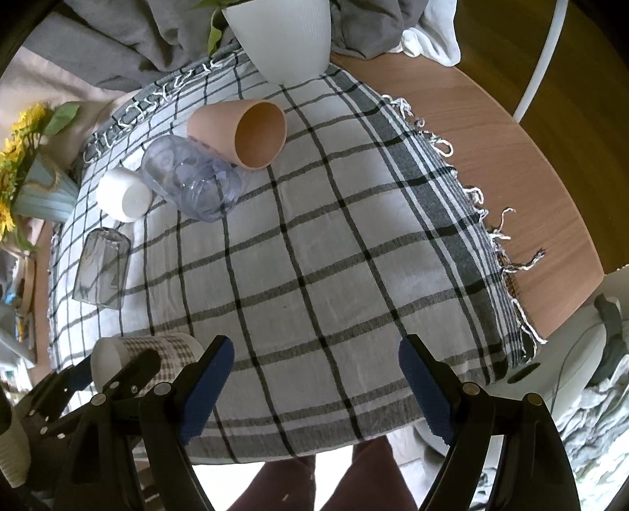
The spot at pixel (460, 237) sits 19.2 centimetres from the camera.
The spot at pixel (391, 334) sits 17.9 centimetres from the camera.
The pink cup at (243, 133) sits 24.9 centimetres from the camera.
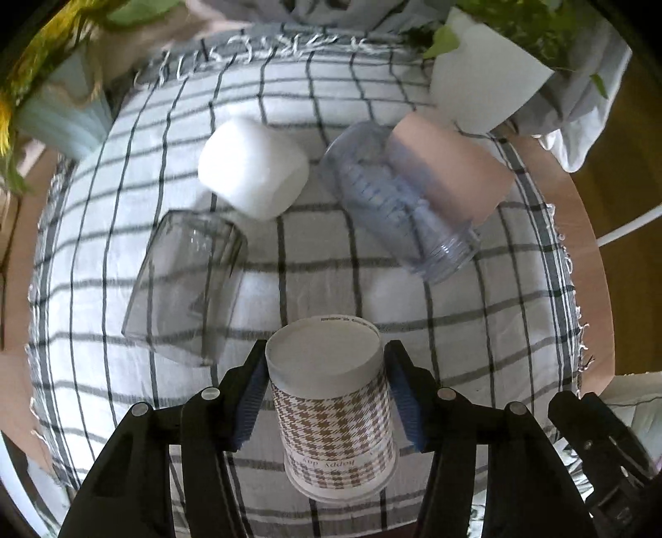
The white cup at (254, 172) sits 15.1 centimetres from the camera.
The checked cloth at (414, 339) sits 18.9 centimetres from the camera.
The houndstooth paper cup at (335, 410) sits 9.0 centimetres from the camera.
